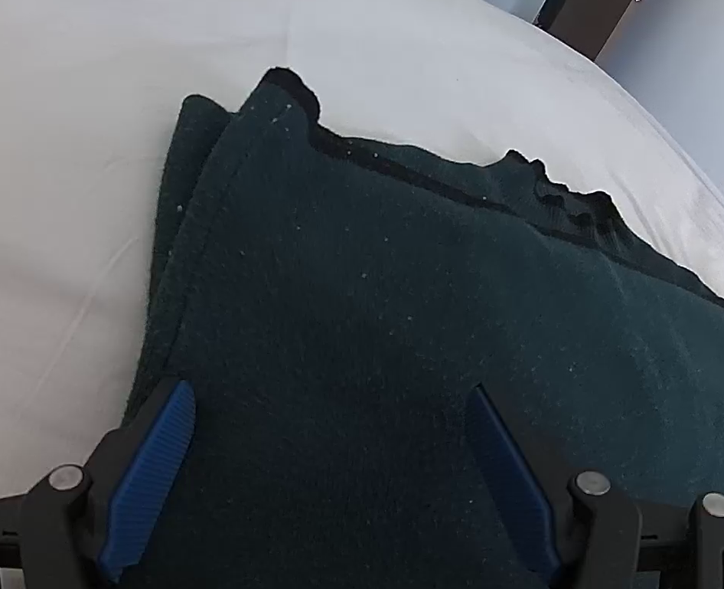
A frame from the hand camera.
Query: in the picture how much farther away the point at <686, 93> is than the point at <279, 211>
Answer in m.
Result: 1.377
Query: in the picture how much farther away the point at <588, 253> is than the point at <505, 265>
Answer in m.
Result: 0.042
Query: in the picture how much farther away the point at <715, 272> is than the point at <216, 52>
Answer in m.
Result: 0.133
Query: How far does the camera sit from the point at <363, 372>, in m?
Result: 0.136
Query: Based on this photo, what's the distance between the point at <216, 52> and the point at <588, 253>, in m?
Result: 0.257
